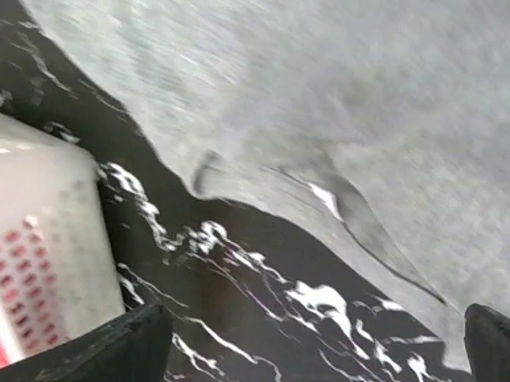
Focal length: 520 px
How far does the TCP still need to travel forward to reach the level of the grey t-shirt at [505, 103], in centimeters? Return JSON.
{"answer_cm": 7.1}

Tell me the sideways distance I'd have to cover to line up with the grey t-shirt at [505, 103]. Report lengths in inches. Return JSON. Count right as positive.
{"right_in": 2.5}

